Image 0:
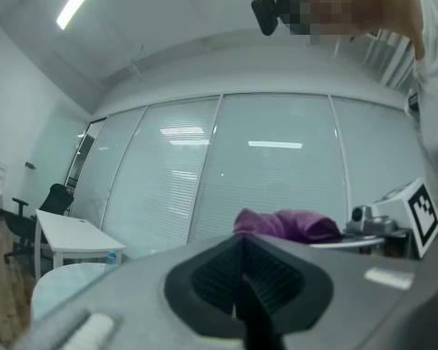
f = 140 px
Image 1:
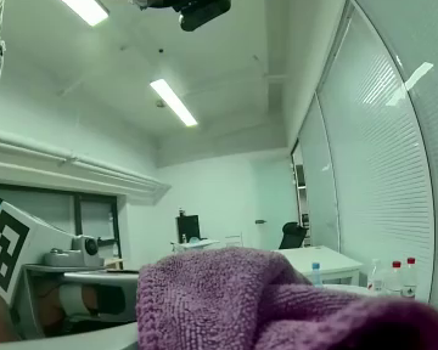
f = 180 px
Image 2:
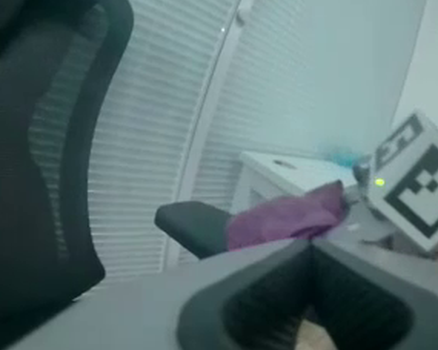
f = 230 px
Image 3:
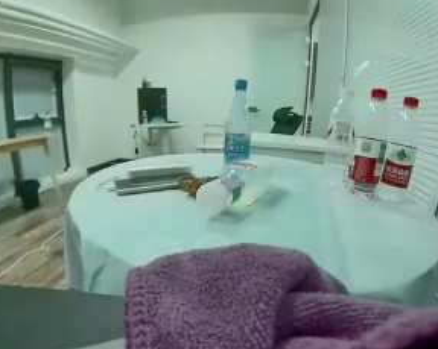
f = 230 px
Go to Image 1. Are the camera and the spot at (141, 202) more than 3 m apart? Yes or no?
Yes.
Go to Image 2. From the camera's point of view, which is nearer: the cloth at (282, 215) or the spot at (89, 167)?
The cloth at (282, 215).
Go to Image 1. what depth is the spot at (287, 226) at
2.52 m.
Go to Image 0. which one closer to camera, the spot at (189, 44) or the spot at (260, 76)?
The spot at (260, 76).
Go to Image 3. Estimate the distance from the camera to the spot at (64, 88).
3.21 m.
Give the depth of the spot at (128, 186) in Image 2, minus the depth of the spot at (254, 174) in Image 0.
-0.42 m.
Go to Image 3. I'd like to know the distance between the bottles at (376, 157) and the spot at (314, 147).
0.61 m.
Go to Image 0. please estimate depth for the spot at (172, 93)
1.68 m.
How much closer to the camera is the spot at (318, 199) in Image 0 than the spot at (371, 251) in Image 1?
0.17 m.
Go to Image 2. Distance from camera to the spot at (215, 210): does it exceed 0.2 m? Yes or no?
Yes.
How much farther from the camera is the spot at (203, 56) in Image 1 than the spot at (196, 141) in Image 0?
1.35 m.
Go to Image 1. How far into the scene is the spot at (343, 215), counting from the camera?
1.47 m.
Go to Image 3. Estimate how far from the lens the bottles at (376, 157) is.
0.42 m.
